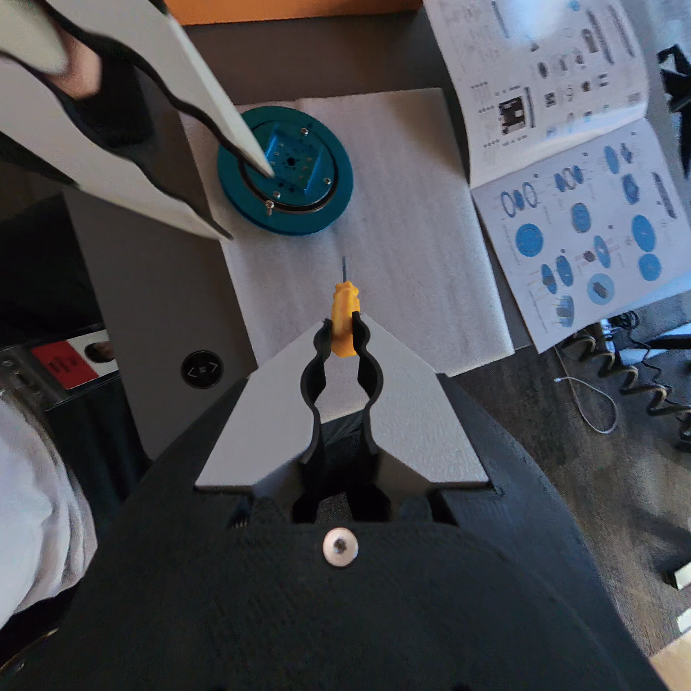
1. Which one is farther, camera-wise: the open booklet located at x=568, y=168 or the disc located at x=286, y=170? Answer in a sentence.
Of the pair the open booklet located at x=568, y=168 and the disc located at x=286, y=170, the one farther out is the open booklet.
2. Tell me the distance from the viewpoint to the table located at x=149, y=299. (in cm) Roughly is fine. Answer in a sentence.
The distance from the camera to the table located at x=149, y=299 is 26 cm.
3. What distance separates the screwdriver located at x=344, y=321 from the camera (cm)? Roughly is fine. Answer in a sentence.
Looking through the camera, the screwdriver located at x=344, y=321 is about 15 cm away.
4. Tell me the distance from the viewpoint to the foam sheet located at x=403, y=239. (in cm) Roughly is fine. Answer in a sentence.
Looking through the camera, the foam sheet located at x=403, y=239 is about 31 cm away.
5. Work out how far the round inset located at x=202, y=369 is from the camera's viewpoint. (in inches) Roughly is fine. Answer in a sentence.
The range from the camera to the round inset located at x=202, y=369 is 10 in.
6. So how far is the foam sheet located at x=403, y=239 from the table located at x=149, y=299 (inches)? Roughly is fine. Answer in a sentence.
As the crow flies, the foam sheet located at x=403, y=239 to the table located at x=149, y=299 is 10 in.
